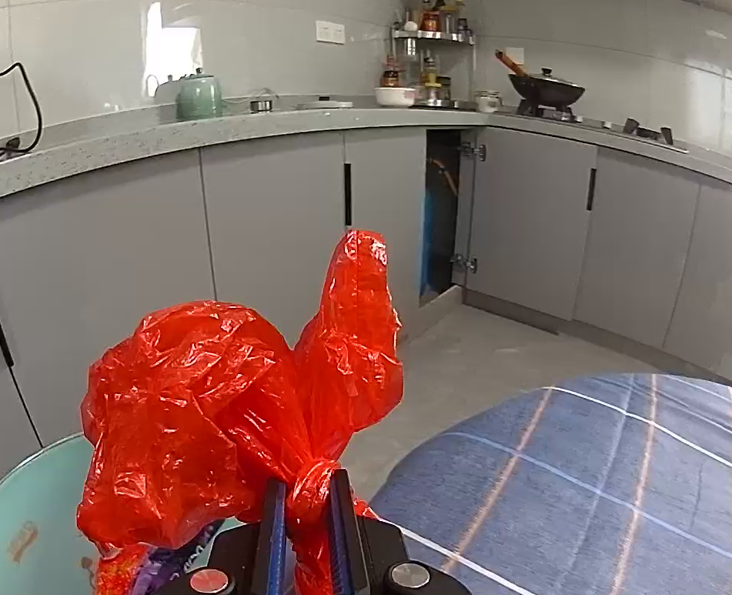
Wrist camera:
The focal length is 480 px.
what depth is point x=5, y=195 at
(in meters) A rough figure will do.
0.46
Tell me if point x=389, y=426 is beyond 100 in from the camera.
no
